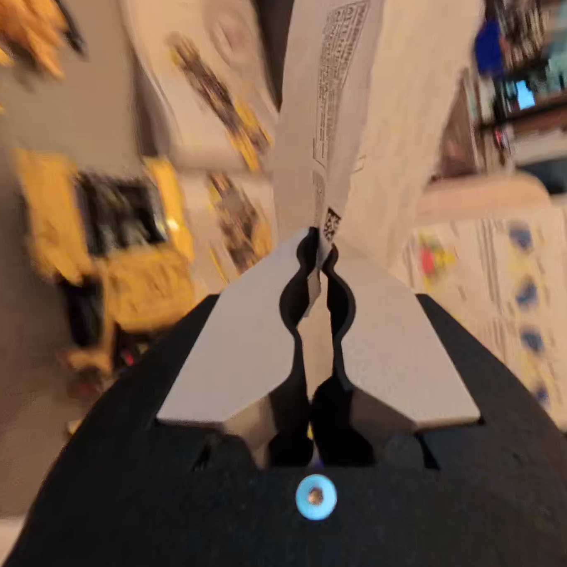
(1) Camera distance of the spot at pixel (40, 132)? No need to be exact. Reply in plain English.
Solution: I'd say 30 cm.
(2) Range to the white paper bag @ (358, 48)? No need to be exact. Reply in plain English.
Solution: Roughly 9 cm.
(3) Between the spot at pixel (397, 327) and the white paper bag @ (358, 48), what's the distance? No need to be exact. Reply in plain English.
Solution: Around 8 cm.
